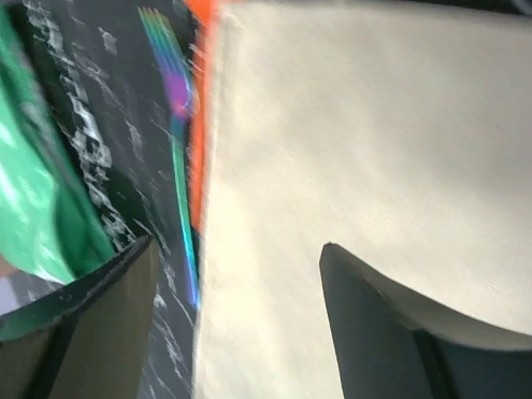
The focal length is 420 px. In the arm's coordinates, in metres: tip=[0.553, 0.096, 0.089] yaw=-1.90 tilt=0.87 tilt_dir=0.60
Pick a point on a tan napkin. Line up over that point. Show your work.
Tan napkin: pixel (403, 134)
Spot straight below the gripper: (345, 192)
Offset right in the image: about 0.025 m
Offset up in the image: about 0.032 m
Image right, in the arm's axes = (cos(yaw), sin(yaw)) = (cos(-1.90), sin(-1.90)) = (-0.323, -0.946)
Image up, in the arm's axes = (-sin(yaw), cos(yaw)) = (0.946, -0.323)
Move = offset right * image right + offset up * image up = 0.025 * (-0.323, -0.946) + 0.032 * (0.946, -0.323) = (0.022, -0.034) m
New position = tip + move = (0.553, 0.096) + (0.022, -0.034) = (0.575, 0.062) m
Distance to move = sqrt(0.022^2 + (-0.034)^2) = 0.040 m
Lined up already (within 0.02 m)? 0.040 >= 0.02, so no
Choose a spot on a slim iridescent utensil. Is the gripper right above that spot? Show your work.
Slim iridescent utensil: pixel (157, 29)
Spot straight below the gripper: (345, 192)
Offset right in the image: about -0.126 m
Offset up in the image: about 0.071 m
Image right, in the arm's axes = (cos(yaw), sin(yaw)) = (cos(-1.90), sin(-1.90)) = (-0.323, -0.946)
Image up, in the arm's axes = (-sin(yaw), cos(yaw)) = (0.946, -0.323)
Move = offset right * image right + offset up * image up = -0.126 * (-0.323, -0.946) + 0.071 * (0.946, -0.323) = (0.108, 0.096) m
New position = tip + move = (0.553, 0.096) + (0.108, 0.096) = (0.661, 0.192) m
Distance to move = sqrt(0.108^2 + 0.096^2) = 0.144 m
Lined up (within 0.02 m)? 0.144 >= 0.02, so no
